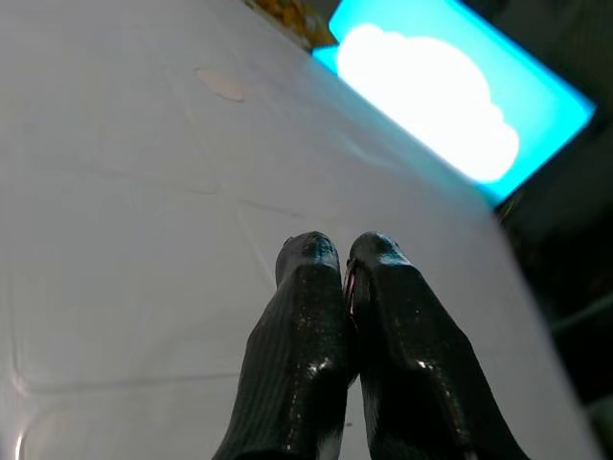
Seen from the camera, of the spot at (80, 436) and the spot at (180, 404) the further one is the spot at (180, 404).
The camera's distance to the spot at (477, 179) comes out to 0.788 m.
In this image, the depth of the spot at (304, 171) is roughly 0.315 m.
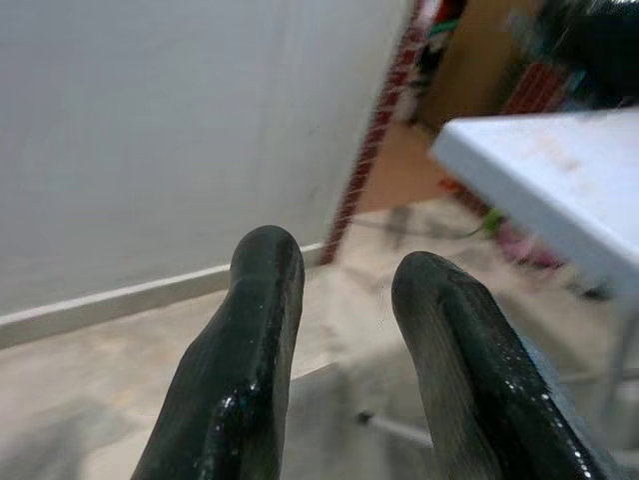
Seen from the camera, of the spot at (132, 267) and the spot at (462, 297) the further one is the spot at (132, 267).
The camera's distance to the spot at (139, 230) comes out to 0.850 m.
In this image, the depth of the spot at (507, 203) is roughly 0.460 m.
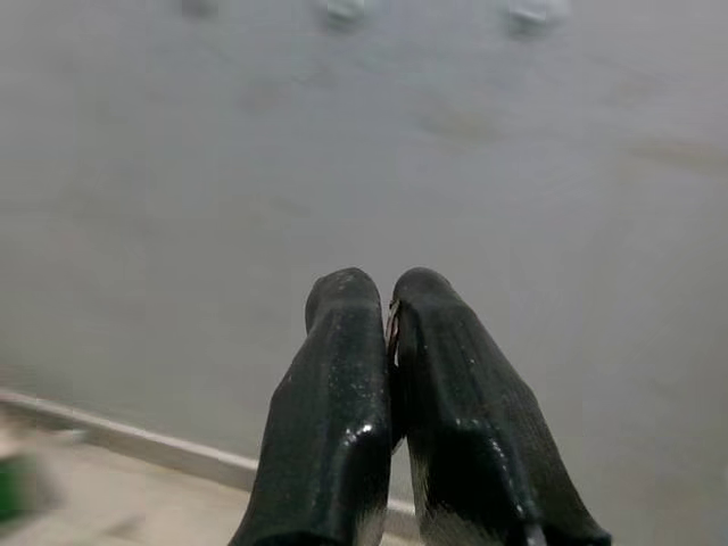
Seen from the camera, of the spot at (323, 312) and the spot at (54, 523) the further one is the spot at (54, 523).
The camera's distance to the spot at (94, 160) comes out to 0.804 m.
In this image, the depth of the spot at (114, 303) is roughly 0.899 m.
